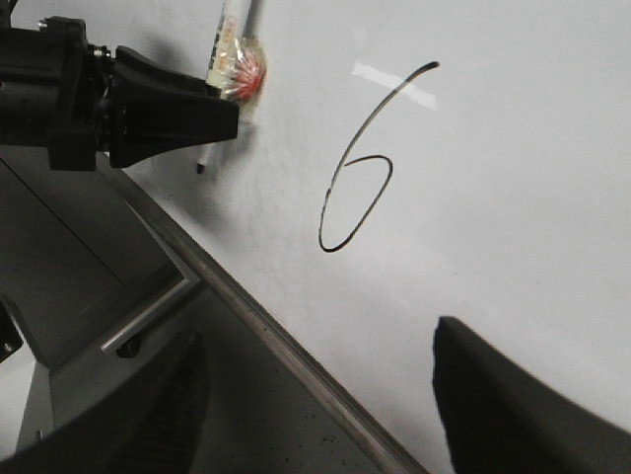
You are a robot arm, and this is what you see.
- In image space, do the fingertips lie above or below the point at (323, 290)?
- below
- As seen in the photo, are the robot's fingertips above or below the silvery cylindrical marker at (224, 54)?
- below
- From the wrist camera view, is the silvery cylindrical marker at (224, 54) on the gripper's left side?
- yes
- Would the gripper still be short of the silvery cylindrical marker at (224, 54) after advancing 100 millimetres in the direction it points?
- yes
